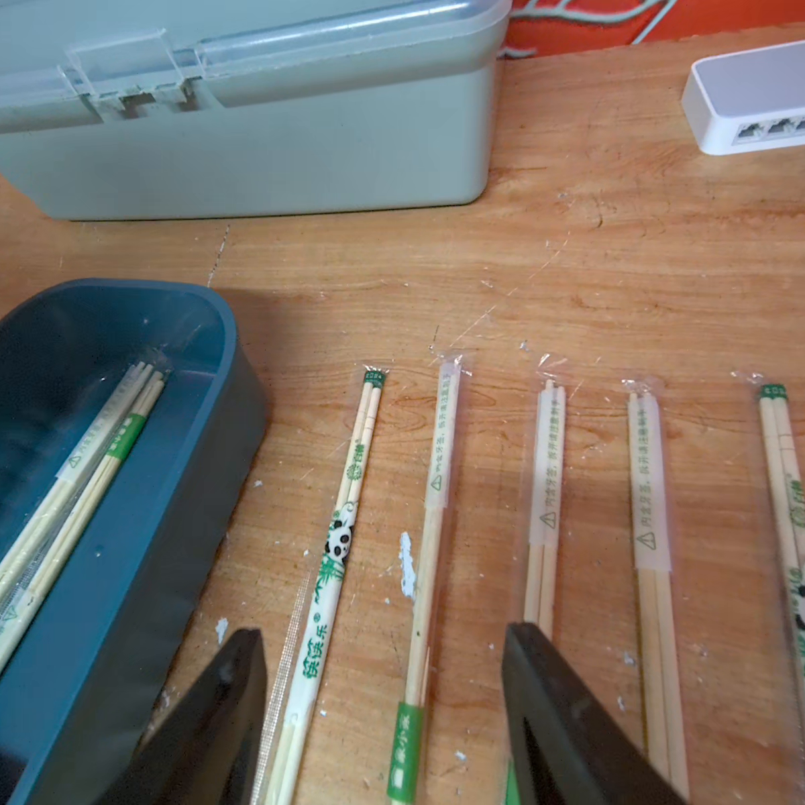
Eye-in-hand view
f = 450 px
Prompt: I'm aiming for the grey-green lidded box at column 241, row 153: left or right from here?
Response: left

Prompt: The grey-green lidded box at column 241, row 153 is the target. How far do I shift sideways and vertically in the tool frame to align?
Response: 99 millimetres to the left / 87 millimetres up

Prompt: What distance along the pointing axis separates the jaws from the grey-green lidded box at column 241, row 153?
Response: 277 millimetres

